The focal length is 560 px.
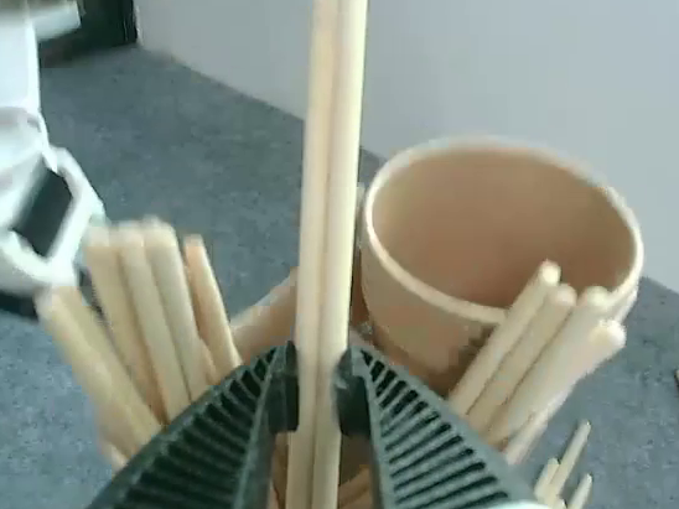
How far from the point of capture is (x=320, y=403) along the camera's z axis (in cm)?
12.2

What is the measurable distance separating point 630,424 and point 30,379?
34.3 cm

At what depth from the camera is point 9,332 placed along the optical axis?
1.144 feet

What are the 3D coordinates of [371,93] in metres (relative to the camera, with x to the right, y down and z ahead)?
(0.028, -0.145, 0.500)

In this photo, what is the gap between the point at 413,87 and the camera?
0.468 m

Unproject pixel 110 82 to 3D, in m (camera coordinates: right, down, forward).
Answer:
(-0.256, -0.194, 0.640)

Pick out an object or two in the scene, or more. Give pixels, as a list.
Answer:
- top cup [498, 247]

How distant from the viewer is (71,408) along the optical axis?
0.310 m

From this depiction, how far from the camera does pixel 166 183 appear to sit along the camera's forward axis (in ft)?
1.590

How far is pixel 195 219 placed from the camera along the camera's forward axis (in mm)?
448

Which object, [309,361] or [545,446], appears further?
[545,446]

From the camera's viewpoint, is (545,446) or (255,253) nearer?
(545,446)

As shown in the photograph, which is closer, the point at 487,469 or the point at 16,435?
the point at 487,469

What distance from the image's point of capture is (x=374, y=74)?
488mm

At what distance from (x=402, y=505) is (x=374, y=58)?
45.1 cm

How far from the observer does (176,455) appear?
0.297ft

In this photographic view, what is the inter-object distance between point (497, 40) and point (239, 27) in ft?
0.909

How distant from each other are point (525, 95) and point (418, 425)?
0.372m
